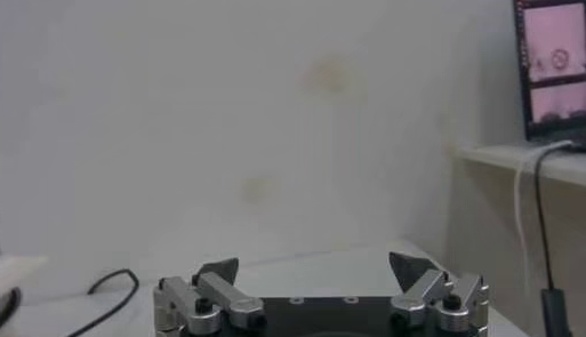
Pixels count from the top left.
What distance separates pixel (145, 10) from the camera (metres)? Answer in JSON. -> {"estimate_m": 0.616}
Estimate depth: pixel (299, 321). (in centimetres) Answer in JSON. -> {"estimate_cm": 15.0}
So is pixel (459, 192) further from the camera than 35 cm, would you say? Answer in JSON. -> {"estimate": true}
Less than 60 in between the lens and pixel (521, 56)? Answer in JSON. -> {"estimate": true}
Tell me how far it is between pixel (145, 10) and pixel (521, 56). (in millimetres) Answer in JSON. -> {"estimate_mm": 624}
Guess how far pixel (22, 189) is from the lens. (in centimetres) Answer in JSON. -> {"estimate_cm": 63.5}
